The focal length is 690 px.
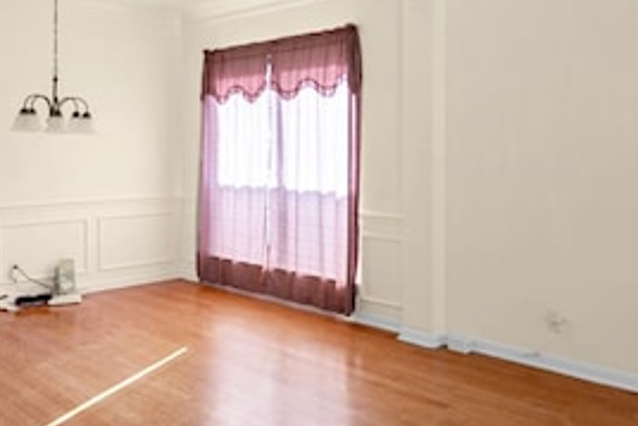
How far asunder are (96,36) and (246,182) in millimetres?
2016

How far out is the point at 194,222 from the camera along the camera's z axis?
7338 mm

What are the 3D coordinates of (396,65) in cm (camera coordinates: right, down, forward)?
(59, -111, 518)

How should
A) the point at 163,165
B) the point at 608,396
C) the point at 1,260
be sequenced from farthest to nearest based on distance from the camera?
the point at 163,165 → the point at 1,260 → the point at 608,396

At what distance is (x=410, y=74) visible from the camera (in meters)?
4.96

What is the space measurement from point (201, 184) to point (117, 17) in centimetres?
180

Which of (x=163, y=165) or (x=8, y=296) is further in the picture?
(x=163, y=165)

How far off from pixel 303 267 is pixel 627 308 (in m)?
2.81

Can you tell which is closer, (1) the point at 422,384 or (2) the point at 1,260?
(1) the point at 422,384

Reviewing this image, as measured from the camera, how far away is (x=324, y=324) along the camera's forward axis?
5.52 metres

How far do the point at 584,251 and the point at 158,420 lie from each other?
103 inches

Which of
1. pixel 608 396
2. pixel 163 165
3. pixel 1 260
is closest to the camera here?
pixel 608 396

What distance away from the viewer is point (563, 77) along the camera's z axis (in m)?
4.20

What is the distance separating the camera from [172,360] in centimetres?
461

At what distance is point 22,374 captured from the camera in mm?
4339

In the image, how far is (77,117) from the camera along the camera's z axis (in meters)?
5.76

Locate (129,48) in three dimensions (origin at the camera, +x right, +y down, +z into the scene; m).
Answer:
(-1.85, -1.63, 6.94)

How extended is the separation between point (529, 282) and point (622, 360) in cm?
73

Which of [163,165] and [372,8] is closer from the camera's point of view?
[372,8]

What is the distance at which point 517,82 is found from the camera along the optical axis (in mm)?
4434

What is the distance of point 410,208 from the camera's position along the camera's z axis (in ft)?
16.5

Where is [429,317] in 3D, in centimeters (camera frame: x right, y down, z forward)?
(79, 74, 490)

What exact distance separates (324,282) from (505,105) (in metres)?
2.16
